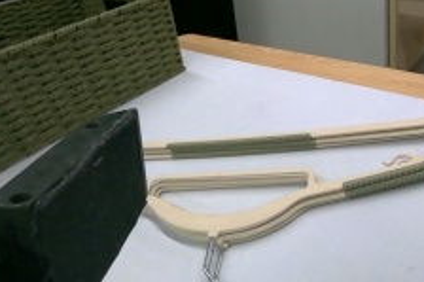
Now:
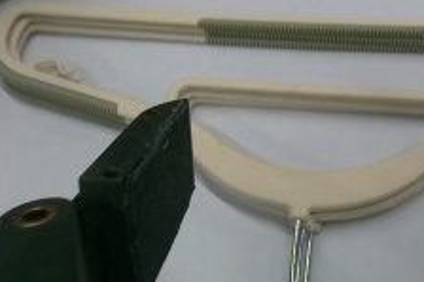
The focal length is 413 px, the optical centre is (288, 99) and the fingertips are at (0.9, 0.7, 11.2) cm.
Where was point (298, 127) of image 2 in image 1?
[220, 195]
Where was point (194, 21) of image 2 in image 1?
[164, 145]
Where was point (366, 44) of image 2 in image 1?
[268, 148]
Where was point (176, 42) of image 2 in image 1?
[155, 159]
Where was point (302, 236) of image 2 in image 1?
[214, 247]
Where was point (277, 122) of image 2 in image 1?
[209, 194]
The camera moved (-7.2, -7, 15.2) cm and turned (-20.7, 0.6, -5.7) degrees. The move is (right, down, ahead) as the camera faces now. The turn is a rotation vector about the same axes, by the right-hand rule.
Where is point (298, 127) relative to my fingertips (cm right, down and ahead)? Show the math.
In image 1: (220, 195)
Lens distortion: small
Without the rotation = (220, 195) rotated by (20.7, -0.6, 5.7) degrees = (215, 37)
Disparity in y = 37 − 127 = -90 px
Pixels from centre = 37 − 99 = -62 px
Depth = (focal length × move down − pixels from centre × move ahead) / disparity = (413 × (-7) − (-62) × 15.2) / (-90) = (-2891 − (-942.4)) / (-90) = -1948.6 / (-90) = 21.7 cm
Right of the camera = (x − centre x) × depth / focal length = (298 − 288) × 21.7 / 413 = 0.5 cm
Down from the camera = (y − centre y) × depth / focal length = (127 − 99) × 21.7 / 413 = 1.5 cm
Offset = (right, down, depth) − fingertips = (0.5, 1.5, 21.7) − (0.9, 0.7, 11.2) = (-0.4, 0.8, 10.5) cm
If I closed now, would that point be between the fingertips? no
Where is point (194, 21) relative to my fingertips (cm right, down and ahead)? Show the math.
In image 1: (164, 145)
Lens distortion: small
Without the rotation = (164, 145) rotated by (20.7, -0.6, 5.7) degrees = (159, -20)
Disparity in y = -20 − 21 = -41 px
Pixels from centre = -20 − 99 = -119 px
Depth = (focal length × move down − pixels from centre × move ahead) / disparity = (413 × (-7) − (-119) × 15.2) / (-41) = (-2891 − (-1808.8)) / (-41) = -1082.2 / (-41) = 26.4 cm
Right of the camera = (x − centre x) × depth / focal length = (194 − 288) × 26.4 / 413 = -6.0 cm
Down from the camera = (y − centre y) × depth / focal length = (21 − 99) × 26.4 / 413 = -5.0 cm
Offset = (right, down, depth) − fingertips = (-6.0, -5.0, 26.4) − (0.9, 0.7, 11.2) = (-6.9, -5.7, 15.2) cm
If I closed now, would that point be between the fingertips? no
